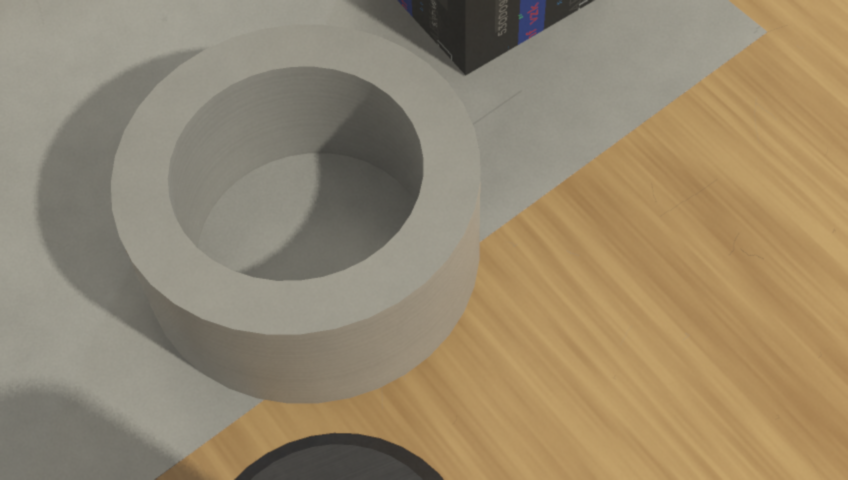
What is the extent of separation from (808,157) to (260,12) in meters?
0.202

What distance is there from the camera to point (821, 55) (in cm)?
46.3

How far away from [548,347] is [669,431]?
45 mm

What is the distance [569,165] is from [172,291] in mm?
147

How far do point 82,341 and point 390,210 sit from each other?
0.354 ft

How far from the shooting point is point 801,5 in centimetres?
47.5

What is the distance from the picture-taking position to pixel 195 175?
41.5 centimetres

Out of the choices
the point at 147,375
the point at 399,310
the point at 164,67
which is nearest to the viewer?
the point at 399,310

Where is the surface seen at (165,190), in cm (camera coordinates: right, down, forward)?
(-7.6, -1.5, 38.4)

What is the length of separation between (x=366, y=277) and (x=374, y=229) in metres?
0.065

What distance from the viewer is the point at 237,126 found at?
0.421 m

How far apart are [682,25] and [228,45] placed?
0.547 ft

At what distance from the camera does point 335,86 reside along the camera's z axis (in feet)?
1.355

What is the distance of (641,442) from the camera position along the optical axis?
39.2 cm

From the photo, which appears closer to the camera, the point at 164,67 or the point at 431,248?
the point at 431,248

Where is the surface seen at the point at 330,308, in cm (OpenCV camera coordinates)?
(-2.6, 1.9, 36.3)

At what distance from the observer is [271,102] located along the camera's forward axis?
41.9cm

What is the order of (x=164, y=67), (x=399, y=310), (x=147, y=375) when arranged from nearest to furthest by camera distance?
1. (x=399, y=310)
2. (x=147, y=375)
3. (x=164, y=67)

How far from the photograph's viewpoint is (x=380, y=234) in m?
0.431

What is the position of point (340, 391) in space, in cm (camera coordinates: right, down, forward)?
(-2.5, 4.6, 39.6)

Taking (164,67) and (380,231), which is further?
(164,67)

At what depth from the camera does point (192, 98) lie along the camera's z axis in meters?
0.401
